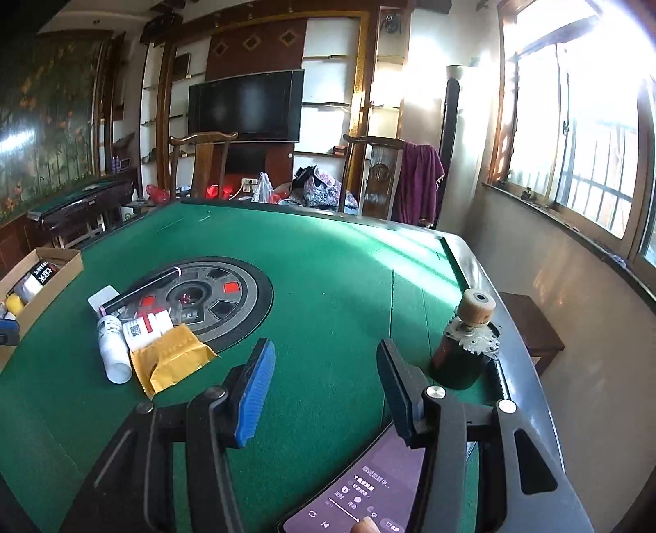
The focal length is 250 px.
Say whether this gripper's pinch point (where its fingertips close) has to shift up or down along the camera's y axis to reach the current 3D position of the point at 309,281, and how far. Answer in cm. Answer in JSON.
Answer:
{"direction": "up", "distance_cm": 3.1}

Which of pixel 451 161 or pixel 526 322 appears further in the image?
pixel 451 161

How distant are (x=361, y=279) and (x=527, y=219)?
1.288m

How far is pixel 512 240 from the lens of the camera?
1.179 meters

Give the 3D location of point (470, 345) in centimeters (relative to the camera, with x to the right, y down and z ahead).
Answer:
(12.9, 6.0, 19.3)

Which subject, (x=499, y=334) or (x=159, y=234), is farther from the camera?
(x=159, y=234)

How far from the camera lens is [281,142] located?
6.641 ft

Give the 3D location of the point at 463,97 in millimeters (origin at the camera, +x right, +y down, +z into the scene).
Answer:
(954, -1241, 1216)

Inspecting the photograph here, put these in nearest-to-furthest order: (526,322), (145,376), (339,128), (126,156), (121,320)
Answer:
1. (145,376)
2. (121,320)
3. (526,322)
4. (339,128)
5. (126,156)

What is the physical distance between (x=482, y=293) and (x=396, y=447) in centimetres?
15.1

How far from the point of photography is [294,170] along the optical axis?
2182 mm

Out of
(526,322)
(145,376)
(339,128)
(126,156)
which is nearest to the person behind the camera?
(145,376)

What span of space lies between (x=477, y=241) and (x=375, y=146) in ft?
3.633

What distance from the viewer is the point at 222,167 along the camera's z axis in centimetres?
120.1

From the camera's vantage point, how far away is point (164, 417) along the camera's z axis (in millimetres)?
60

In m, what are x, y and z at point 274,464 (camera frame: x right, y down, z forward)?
(-0.037, 0.136, 0.144)

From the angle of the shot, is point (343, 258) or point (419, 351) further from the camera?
point (343, 258)

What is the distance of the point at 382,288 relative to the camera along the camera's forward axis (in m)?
0.366

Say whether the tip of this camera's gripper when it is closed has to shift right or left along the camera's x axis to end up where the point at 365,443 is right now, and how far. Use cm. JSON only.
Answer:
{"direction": "right", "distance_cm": 3.0}

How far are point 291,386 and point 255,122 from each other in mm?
2284

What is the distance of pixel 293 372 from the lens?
0.225 meters

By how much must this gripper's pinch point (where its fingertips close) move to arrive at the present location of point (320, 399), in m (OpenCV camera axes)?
(-0.005, 0.070, 0.071)

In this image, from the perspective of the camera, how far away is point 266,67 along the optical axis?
166.3 centimetres

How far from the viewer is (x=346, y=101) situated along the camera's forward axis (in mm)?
1772

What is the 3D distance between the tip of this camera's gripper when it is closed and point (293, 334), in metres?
0.147

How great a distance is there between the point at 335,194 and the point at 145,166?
95.00 inches

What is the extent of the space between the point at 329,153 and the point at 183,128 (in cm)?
167.9
